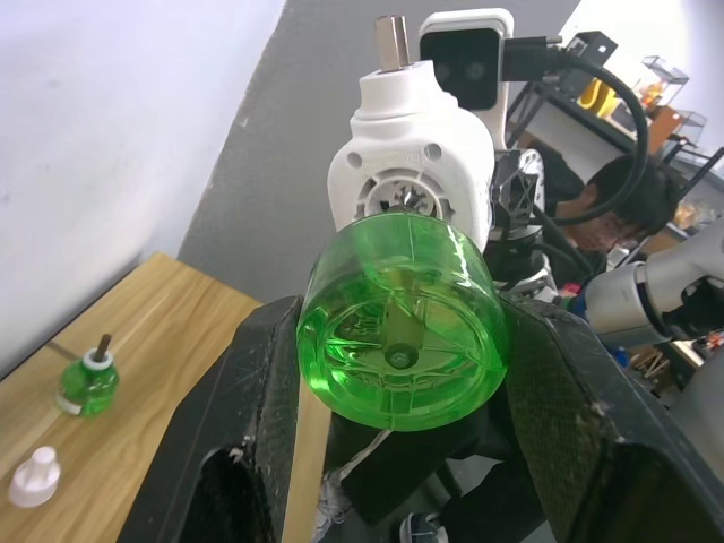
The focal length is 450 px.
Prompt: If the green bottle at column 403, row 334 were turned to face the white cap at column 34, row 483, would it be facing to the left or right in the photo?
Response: left

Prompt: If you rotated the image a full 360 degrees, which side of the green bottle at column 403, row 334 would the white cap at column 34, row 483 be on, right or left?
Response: left

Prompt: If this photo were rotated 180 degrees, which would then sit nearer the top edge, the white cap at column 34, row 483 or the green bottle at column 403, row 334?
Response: the white cap

